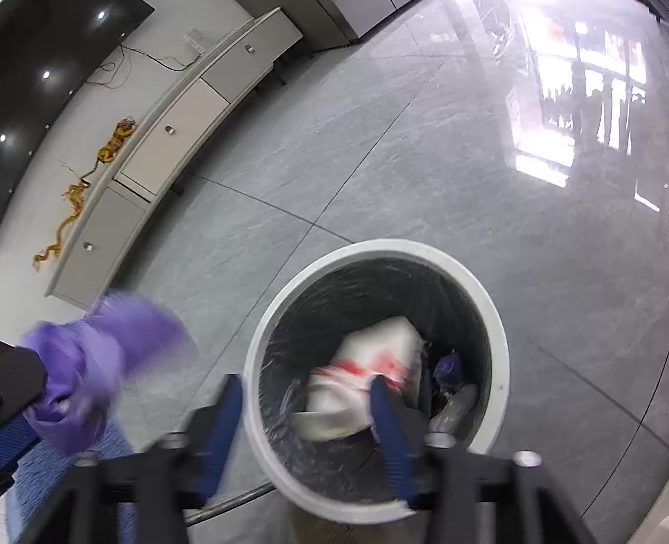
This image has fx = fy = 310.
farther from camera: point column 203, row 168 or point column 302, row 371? Between point column 203, row 168 and point column 302, row 371, the more distant from the lens is point column 203, row 168.
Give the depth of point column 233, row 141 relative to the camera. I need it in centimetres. The distance from the camera to point column 233, row 141 is 136.1 cm.
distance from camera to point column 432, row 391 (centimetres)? The depth of point column 432, row 391 is 34.2 cm.
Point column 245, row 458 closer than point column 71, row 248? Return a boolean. true
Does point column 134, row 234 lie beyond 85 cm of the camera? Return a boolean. true
